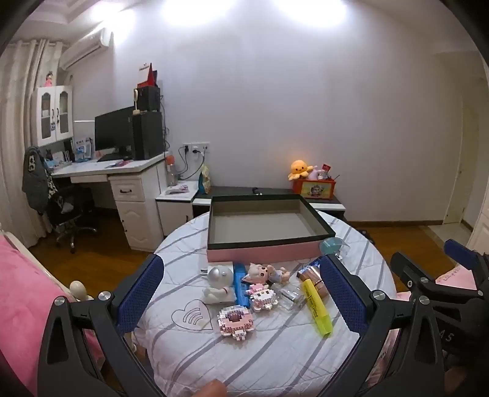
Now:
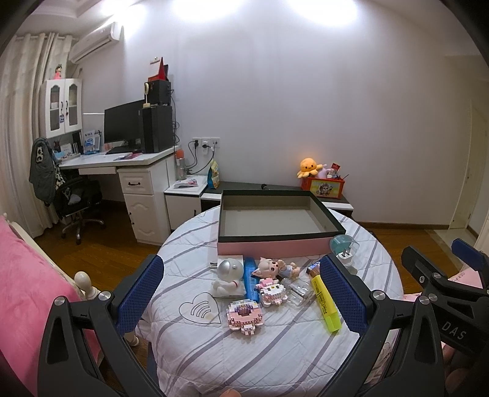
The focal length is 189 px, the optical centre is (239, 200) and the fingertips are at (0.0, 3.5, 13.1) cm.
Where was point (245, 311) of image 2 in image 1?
[236, 317]
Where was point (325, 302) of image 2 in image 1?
[315, 306]
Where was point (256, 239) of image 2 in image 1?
[246, 245]
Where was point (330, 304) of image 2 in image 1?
[321, 307]
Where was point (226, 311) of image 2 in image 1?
[217, 317]
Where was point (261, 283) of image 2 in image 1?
[251, 289]
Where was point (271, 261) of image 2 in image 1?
[261, 267]
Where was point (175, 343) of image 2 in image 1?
[169, 350]
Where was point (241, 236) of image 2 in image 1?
[231, 243]
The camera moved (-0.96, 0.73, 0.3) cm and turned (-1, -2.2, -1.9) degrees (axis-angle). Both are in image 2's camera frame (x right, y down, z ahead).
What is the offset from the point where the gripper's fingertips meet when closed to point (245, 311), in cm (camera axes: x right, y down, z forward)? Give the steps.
Match in image 1: (236, 317)
Lens distortion: too large to triangulate
Estimated depth ≈ 25.0 cm
Right of the camera ≈ 0.9 cm
Down from the camera ≈ 16.7 cm
Offset = (right, down, depth) − fingertips = (0.9, 16.7, 25.0) − (0.0, 3.5, 13.1) = (0.9, 13.2, 11.9) cm
Between the fingers? no
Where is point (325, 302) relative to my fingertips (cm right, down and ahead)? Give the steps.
Match in image 1: (315, 306)
Lens distortion: too large to triangulate
Estimated depth ≈ 24.7 cm
Right of the camera ≈ 13.6 cm
Down from the camera ≈ 16.3 cm
Offset = (right, down, depth) − fingertips = (13.6, 16.3, 24.7) − (0.0, 3.5, 13.1) = (13.6, 12.8, 11.6) cm
Between the fingers? no
